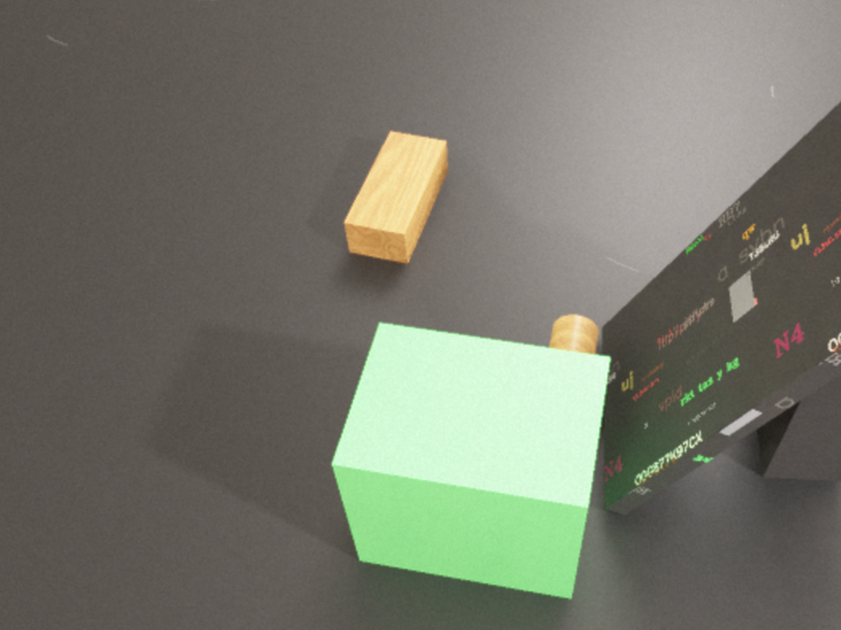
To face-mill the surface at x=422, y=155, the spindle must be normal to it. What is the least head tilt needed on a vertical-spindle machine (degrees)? 0 deg.
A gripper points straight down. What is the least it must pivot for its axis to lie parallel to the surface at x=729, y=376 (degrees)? 29 deg.
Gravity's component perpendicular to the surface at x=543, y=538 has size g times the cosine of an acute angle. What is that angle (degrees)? 90 deg.
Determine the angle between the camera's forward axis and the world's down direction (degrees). 40 deg.
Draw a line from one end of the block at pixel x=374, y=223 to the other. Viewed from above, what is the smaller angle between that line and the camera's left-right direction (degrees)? 72 deg.
